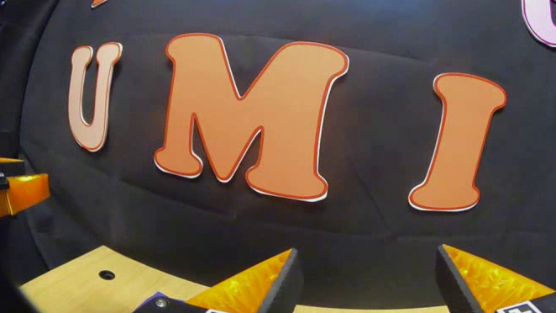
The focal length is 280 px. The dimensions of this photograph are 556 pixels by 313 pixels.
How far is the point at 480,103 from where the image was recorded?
0.380m

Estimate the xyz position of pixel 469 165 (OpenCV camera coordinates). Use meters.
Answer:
(0.355, 0.025, 0.413)

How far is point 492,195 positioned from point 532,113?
0.728ft

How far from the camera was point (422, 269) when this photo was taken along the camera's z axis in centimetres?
50.1

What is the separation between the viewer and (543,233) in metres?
0.402

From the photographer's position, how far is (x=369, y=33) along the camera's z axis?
39.9 centimetres

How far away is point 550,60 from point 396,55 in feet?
1.264

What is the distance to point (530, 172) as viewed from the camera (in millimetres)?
387

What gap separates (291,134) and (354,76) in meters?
0.152

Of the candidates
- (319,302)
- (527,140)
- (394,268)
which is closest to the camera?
(527,140)

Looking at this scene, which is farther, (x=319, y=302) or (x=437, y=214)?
(x=319, y=302)

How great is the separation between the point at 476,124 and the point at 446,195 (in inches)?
6.57

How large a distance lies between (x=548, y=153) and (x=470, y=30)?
363 millimetres

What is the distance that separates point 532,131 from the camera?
367 mm

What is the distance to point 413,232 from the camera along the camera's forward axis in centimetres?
47.4

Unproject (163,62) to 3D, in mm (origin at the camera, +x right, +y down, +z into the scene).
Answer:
(-245, -199, 481)

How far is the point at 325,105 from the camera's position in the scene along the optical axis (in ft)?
1.430

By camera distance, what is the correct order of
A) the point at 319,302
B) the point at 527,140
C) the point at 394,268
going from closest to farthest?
the point at 527,140 → the point at 394,268 → the point at 319,302

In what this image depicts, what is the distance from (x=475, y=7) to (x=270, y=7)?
0.402 meters

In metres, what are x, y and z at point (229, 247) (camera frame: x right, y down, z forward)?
(-0.118, 0.224, 0.564)

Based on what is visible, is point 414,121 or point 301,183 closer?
point 414,121

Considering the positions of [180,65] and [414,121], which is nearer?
[414,121]

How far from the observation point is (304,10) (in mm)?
413
